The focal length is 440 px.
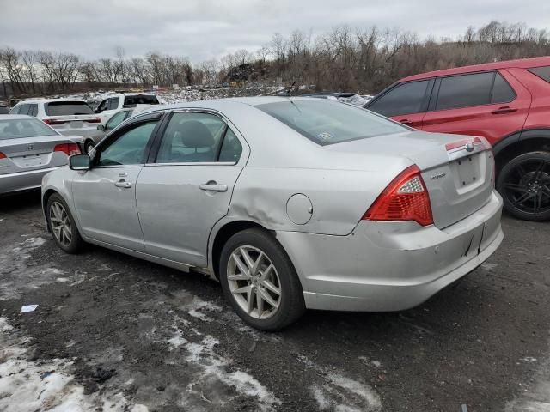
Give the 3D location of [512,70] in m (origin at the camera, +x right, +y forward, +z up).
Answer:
(2.78, 5.16, 1.58)

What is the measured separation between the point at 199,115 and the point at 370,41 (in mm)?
62667

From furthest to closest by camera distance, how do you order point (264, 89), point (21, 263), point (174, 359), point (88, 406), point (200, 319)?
point (264, 89)
point (21, 263)
point (200, 319)
point (174, 359)
point (88, 406)

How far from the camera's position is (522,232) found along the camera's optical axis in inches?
187

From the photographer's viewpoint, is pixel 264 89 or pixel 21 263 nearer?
pixel 21 263

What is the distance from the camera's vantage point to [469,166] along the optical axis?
283 centimetres

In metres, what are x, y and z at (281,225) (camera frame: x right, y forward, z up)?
(0.04, 2.62, -0.11)

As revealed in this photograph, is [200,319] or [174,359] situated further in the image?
[200,319]

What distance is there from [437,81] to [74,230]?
4.77 metres

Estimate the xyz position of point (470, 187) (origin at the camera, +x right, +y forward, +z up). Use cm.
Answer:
(124, 279, 12)

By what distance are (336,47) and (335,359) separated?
62.9 m

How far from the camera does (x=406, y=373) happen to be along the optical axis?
2.51 m

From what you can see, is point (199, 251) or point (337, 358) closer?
point (337, 358)

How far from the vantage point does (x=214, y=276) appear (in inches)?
129

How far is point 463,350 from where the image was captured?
270cm

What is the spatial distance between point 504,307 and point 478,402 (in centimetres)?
116

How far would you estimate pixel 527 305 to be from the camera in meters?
3.20

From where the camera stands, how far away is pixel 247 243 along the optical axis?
284 centimetres

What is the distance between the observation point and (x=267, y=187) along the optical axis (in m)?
2.68

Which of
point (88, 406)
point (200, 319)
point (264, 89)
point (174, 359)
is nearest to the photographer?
point (88, 406)

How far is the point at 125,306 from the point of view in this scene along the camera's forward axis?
3506 millimetres

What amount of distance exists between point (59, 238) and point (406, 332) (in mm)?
3825

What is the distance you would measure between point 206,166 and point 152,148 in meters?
0.74
